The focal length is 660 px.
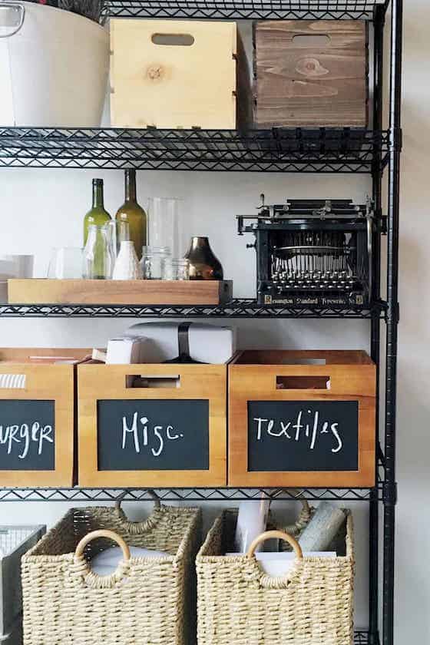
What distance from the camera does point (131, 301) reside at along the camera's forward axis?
1.53 meters

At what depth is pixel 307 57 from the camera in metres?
1.51

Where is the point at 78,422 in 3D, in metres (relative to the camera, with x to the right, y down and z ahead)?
(-0.31, 0.23, 1.52)

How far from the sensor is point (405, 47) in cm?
185

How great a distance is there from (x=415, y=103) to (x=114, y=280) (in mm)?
996

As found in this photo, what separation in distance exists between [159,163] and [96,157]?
0.62ft

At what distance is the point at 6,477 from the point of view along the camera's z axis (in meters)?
1.53

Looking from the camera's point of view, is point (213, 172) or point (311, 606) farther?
point (213, 172)

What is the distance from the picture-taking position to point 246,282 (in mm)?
1893

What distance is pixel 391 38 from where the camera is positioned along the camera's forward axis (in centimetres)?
151

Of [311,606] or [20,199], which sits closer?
[311,606]

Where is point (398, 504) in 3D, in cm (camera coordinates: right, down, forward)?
(53, 52, 191)

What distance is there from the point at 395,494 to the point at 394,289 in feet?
1.55

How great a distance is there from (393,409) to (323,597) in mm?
448

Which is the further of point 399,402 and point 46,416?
point 399,402

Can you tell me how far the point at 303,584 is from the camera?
4.82 ft

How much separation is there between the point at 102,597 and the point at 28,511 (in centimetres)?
53

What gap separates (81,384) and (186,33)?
837 mm

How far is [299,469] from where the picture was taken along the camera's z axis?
1521 millimetres

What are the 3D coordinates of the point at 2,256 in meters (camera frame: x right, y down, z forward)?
(-0.54, -0.17, 1.68)

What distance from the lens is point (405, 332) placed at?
1.89 m
